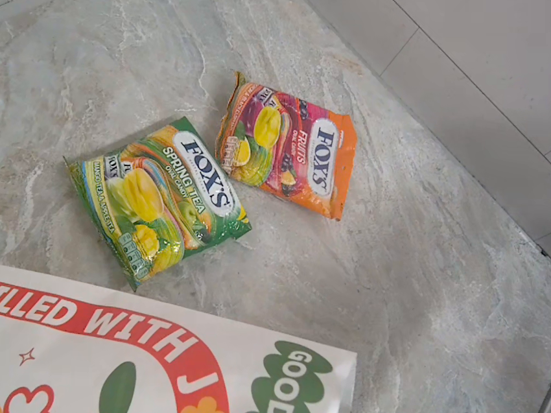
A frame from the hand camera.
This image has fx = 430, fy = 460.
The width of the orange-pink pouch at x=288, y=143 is 16.3 cm.
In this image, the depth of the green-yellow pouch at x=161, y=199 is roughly 41.4 cm.
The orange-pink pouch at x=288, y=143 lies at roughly 48.9 cm from the camera.
